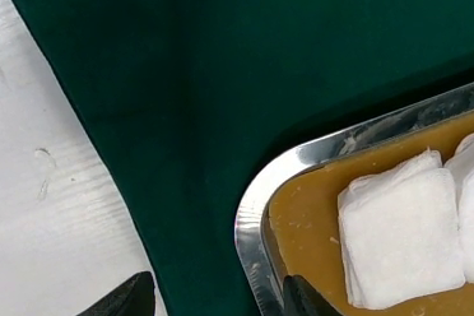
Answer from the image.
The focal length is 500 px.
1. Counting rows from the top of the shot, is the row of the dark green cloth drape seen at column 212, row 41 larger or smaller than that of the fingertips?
smaller
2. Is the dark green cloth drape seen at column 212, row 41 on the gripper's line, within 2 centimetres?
no
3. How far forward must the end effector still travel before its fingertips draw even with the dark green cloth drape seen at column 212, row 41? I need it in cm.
8.0 centimetres
